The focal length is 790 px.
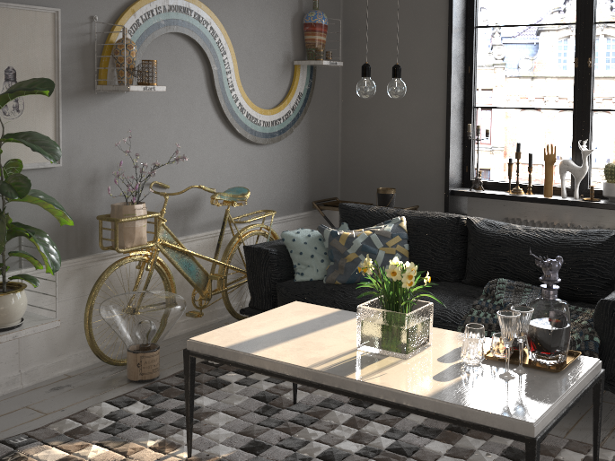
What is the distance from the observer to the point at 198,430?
11.8 feet

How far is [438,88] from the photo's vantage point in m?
5.65

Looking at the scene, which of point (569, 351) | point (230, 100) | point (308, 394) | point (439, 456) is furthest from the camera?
point (230, 100)

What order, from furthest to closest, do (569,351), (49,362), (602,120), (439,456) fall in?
(602,120) → (49,362) → (439,456) → (569,351)

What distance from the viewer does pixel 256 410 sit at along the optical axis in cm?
382

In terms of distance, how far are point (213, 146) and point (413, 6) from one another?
186 centimetres

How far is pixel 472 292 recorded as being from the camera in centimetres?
434

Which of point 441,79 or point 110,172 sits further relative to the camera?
point 441,79

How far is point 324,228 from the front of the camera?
15.3ft

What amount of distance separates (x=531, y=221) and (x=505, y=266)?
1.43 metres

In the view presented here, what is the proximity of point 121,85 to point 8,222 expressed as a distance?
34.8 inches

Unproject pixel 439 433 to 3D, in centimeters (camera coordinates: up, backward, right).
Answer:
(-88, -355, 58)

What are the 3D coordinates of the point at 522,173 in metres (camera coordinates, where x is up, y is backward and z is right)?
(2.70, -37.36, 10.30)

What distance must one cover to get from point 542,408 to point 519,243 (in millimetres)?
1865

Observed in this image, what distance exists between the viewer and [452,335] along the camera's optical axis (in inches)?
129

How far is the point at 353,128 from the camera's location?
6138mm

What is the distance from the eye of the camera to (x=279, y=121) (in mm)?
5534

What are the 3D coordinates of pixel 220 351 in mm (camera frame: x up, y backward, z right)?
(-458, -3149, -331)

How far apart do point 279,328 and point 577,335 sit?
1339 millimetres

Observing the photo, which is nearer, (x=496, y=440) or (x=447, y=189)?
(x=496, y=440)

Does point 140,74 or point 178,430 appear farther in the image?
point 140,74

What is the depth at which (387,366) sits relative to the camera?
9.58 feet

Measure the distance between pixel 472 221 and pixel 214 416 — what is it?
1795 mm
